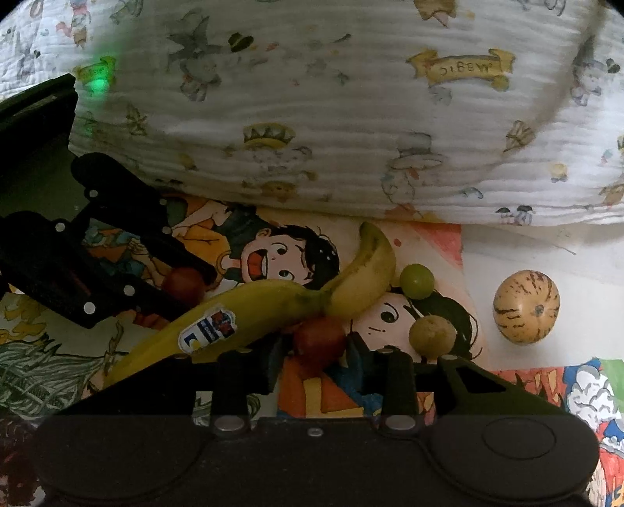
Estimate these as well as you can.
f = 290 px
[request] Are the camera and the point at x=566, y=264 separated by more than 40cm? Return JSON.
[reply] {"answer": false}
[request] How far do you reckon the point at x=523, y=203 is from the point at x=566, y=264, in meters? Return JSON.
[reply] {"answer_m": 0.123}
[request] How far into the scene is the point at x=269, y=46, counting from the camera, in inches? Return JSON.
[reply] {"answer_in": 5.7}
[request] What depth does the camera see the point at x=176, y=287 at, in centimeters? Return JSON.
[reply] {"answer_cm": 17.0}
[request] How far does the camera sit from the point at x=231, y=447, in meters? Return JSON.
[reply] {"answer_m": 0.046}
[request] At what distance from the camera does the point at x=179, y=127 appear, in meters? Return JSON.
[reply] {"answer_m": 0.193}
